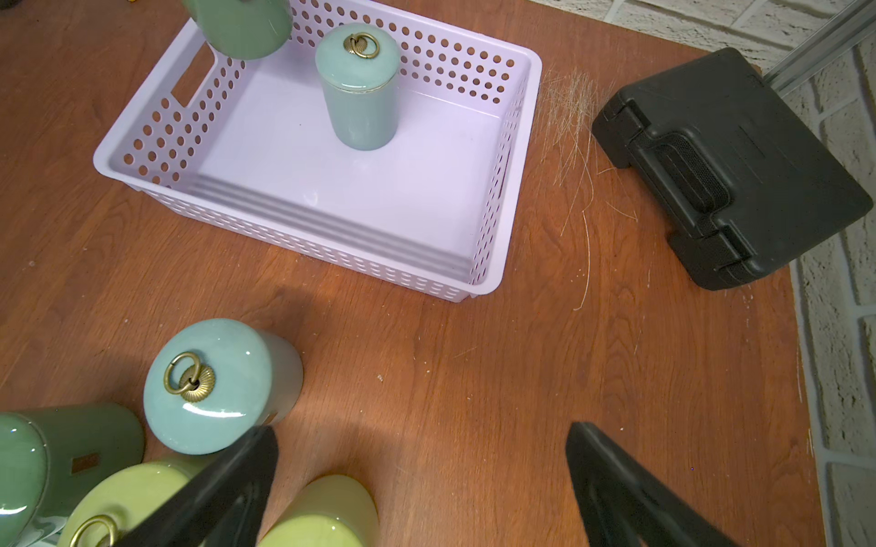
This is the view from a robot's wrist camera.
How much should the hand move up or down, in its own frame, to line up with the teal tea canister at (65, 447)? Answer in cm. 9.7 cm down
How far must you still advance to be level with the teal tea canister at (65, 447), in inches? approximately 2.5 in
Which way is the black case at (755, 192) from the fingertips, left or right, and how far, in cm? 33.0 cm to the right
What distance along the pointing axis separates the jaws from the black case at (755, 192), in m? approximately 0.246 m
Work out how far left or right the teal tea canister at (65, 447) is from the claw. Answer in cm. 23.2 cm to the left
